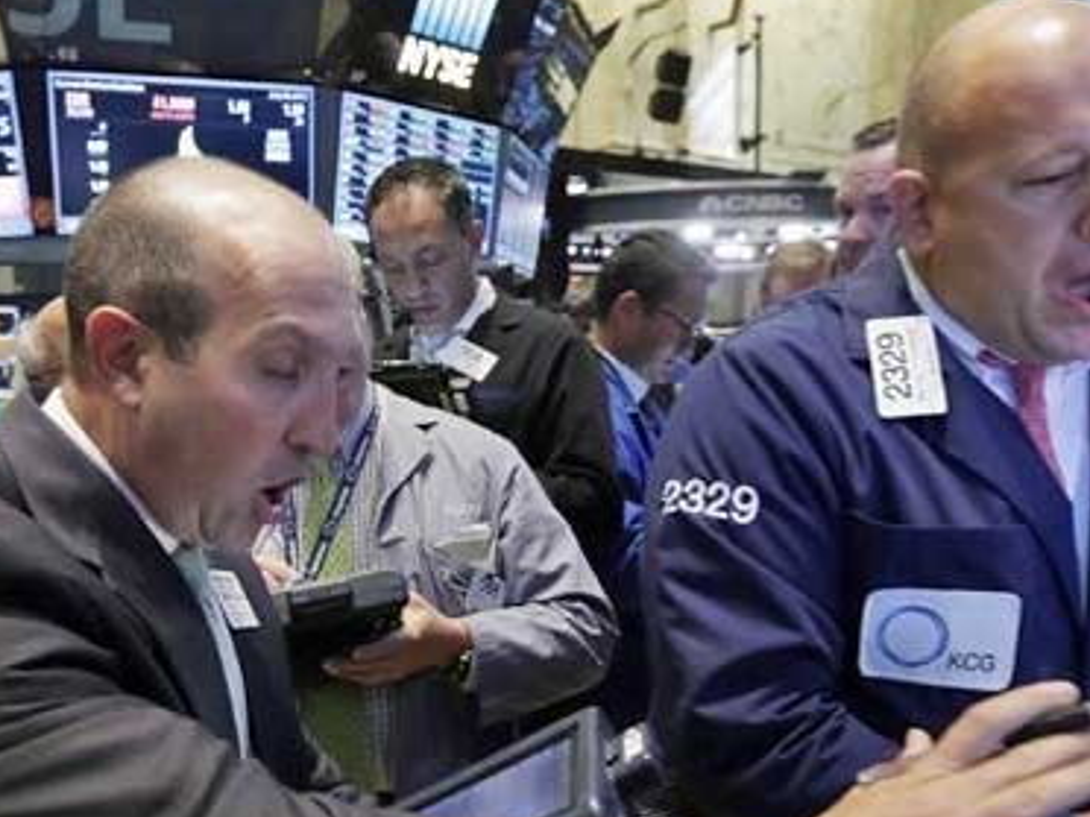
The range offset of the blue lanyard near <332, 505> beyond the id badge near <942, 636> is 636 millimetres.
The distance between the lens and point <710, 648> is 1049 millimetres.
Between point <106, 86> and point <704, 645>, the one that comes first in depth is point <704, 645>.
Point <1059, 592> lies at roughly 1045 millimetres from the camera.
